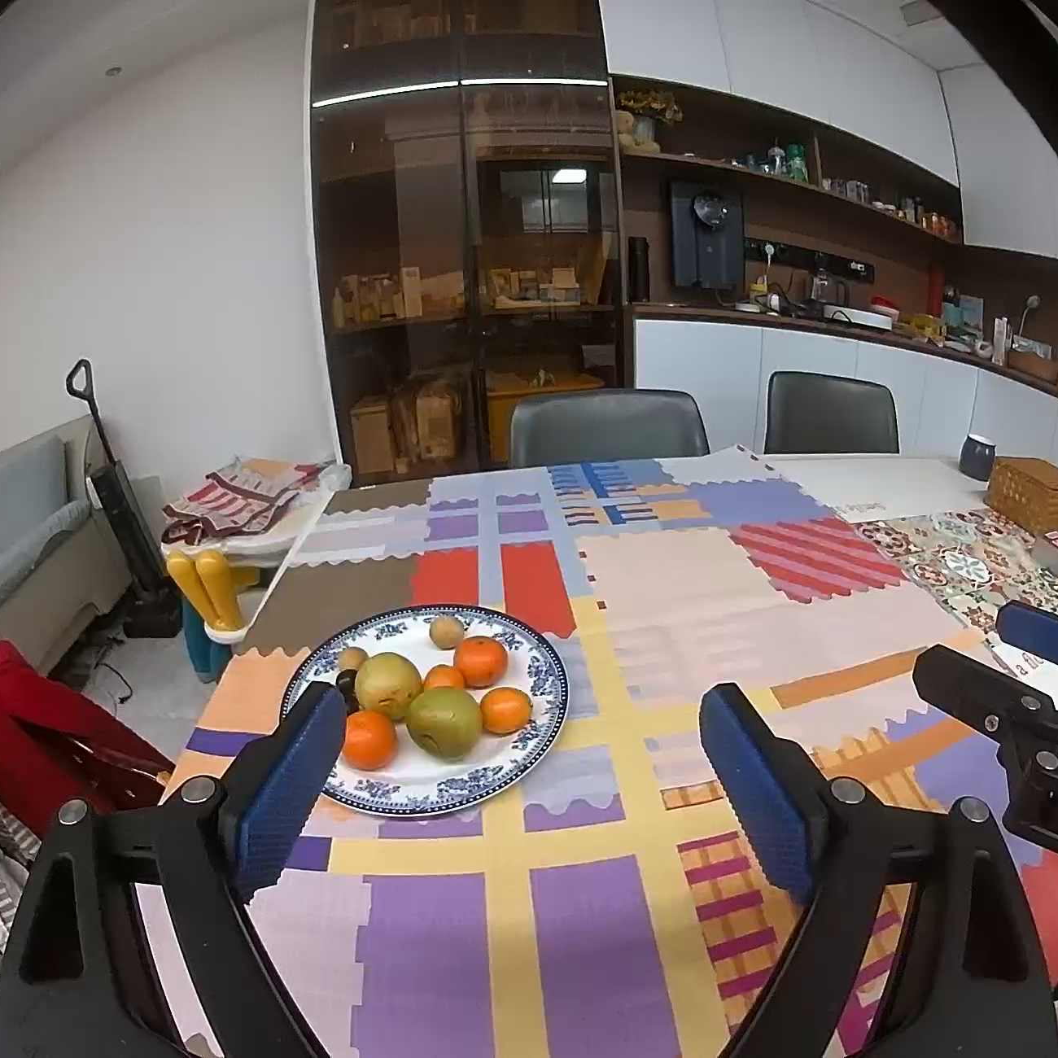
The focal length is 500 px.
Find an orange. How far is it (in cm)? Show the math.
Position in the image: (480, 659)
Opposite edges: (453, 661), (507, 661)
Apparent span = 507 - 453 = 54 px
True span ≈ 4.0 cm
Depth = focal length × true span / apparent span = 500 × 4.0 / 54 = 37.0 cm
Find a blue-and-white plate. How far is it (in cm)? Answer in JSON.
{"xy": [417, 784], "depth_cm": 28.9}
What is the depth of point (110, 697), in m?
1.286
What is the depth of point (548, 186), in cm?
115.8
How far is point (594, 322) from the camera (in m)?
1.328
